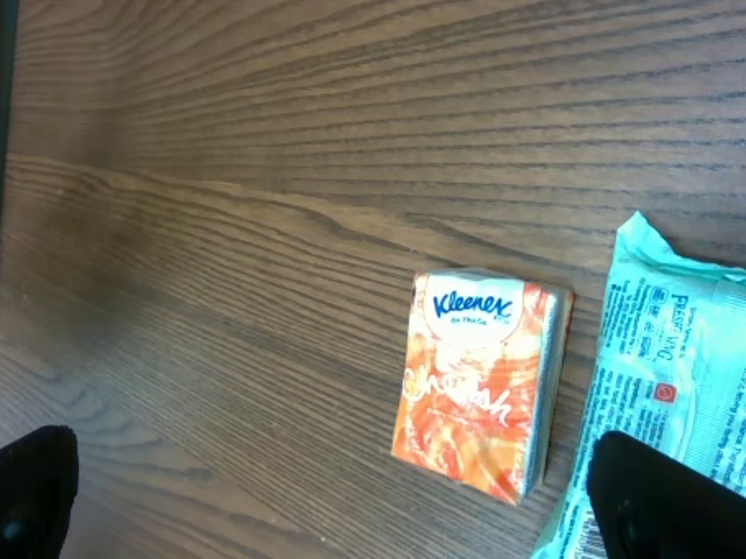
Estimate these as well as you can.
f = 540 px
How far into the scene is the teal packet at (x=730, y=380), counting from the camera in millimeters?
=> 143 mm, roughly.
For a 40 mm opening, is the orange packet at (x=490, y=318) narrow enough? Write 1 for yes and 0 for no.
=> 0
depth from camera for the orange packet at (x=490, y=318)
Give it in millimeters.
=> 181 mm, roughly.
Give the true size of the orange packet at (x=490, y=318) along its longest axis. Give it in millimeters.
=> Estimated 74 mm.
